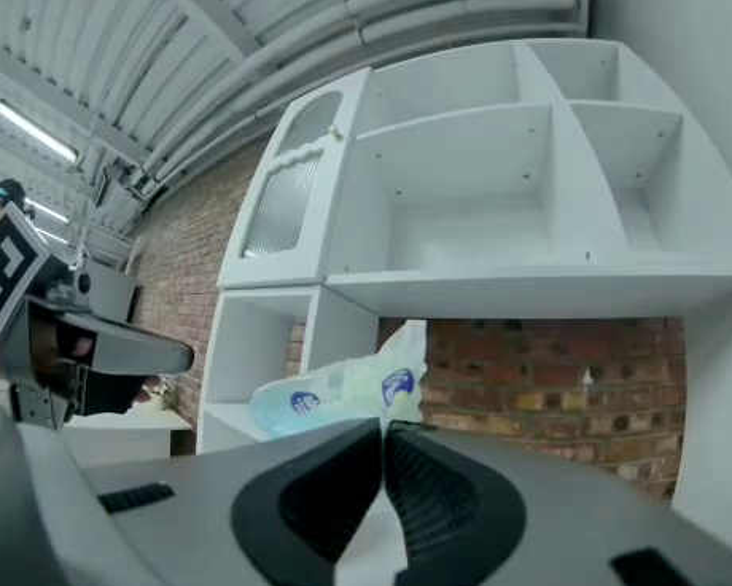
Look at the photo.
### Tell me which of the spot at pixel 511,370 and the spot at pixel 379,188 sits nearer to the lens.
the spot at pixel 511,370

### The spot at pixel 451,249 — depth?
53.3 cm

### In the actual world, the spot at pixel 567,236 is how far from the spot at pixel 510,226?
16.7 cm

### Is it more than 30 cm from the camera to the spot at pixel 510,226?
yes

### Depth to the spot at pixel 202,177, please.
172.1 cm

